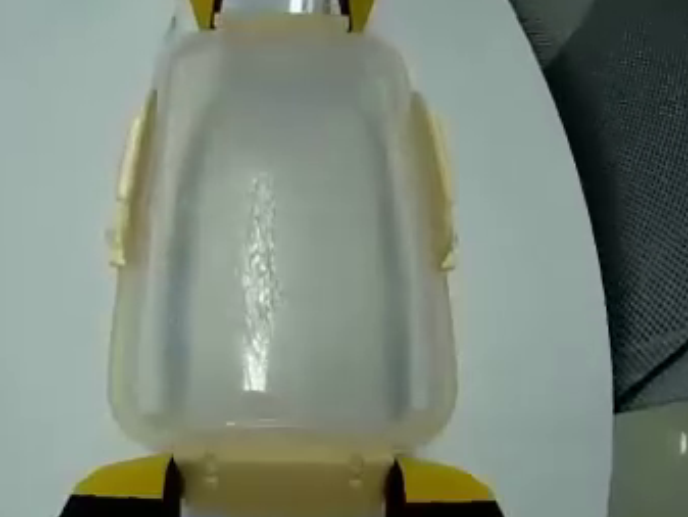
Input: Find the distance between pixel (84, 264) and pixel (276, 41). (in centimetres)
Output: 14.4cm
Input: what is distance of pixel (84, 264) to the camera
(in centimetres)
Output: 19.1cm
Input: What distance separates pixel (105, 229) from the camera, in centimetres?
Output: 19.8cm
